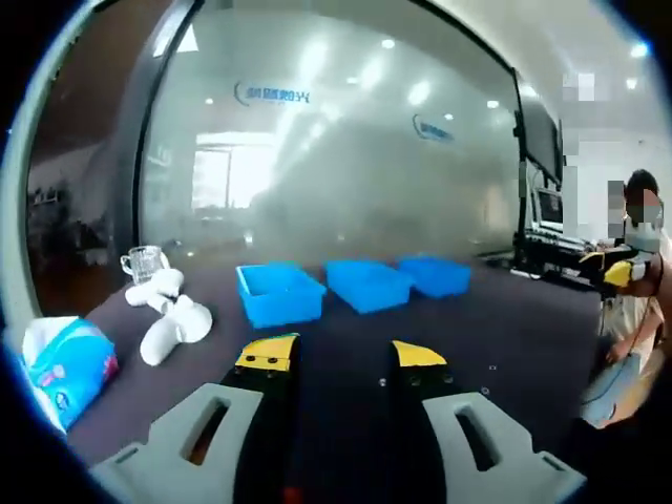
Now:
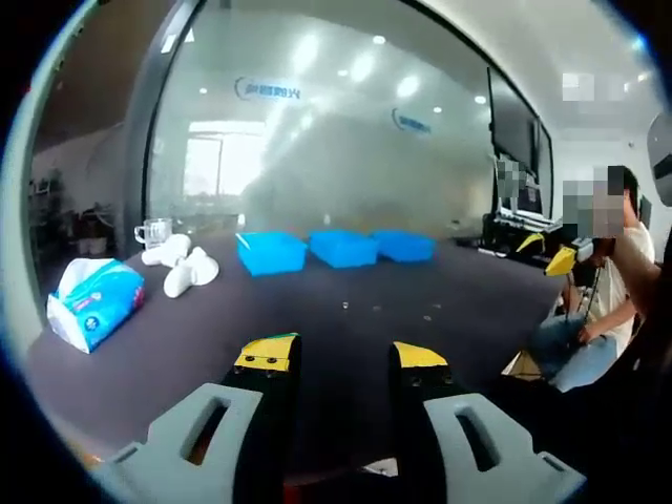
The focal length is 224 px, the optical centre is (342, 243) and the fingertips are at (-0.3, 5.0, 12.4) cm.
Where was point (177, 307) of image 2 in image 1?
[162, 374]
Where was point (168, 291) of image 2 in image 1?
[146, 358]
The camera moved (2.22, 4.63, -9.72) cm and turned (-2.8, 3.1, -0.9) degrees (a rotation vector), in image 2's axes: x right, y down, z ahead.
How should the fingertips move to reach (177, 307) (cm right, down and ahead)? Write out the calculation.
In image 1: (162, 374)
Lens distortion: too large to triangulate
Estimated depth: about 23.2 cm
Right of the camera: about -22.2 cm
Down from the camera: about 8.6 cm
From the fingertips = (right, down, depth) - fingertips = (-22.2, 8.6, 23.2) - (-0.3, 5.0, 12.4) = (-21.9, 3.6, 10.8) cm
Between the fingers? no
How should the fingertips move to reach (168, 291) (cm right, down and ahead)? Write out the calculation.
In image 1: (146, 358)
Lens distortion: too large to triangulate
Estimated depth: about 23.7 cm
Right of the camera: about -24.3 cm
Down from the camera: about 6.7 cm
From the fingertips = (right, down, depth) - fingertips = (-24.3, 6.7, 23.7) - (-0.3, 5.0, 12.4) = (-24.0, 1.7, 11.3) cm
Between the fingers? no
